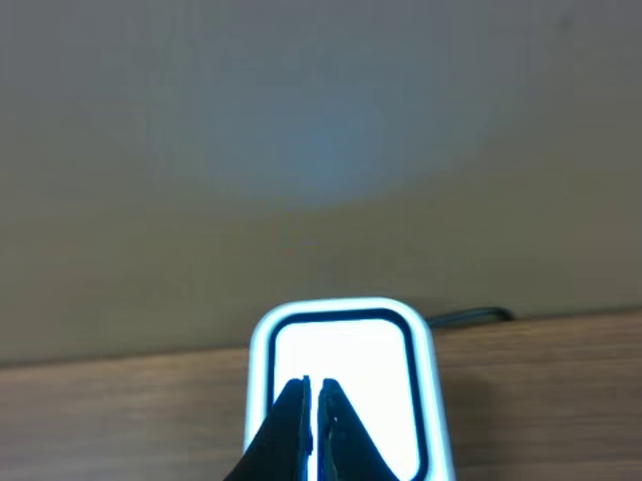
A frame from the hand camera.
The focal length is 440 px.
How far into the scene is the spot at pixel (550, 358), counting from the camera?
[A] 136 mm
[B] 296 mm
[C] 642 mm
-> B
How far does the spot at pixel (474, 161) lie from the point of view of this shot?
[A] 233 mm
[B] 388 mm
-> A
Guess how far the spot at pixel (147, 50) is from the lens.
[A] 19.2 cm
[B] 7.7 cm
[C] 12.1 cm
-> A
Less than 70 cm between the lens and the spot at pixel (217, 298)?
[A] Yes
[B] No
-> A
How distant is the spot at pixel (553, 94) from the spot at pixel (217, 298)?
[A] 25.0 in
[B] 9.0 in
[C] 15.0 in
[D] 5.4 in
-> B
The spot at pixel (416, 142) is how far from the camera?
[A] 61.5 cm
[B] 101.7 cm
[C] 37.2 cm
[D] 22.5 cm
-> D
